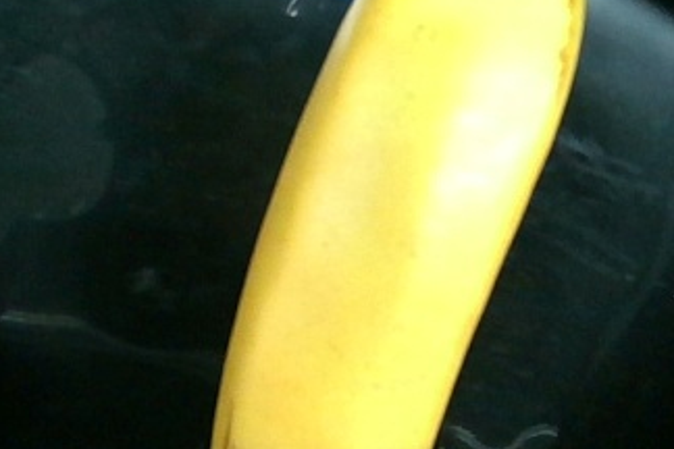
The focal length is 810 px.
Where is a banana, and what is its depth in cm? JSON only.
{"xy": [394, 248], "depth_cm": 10.6}
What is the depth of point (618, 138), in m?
0.168
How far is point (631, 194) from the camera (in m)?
0.171
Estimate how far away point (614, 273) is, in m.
0.177
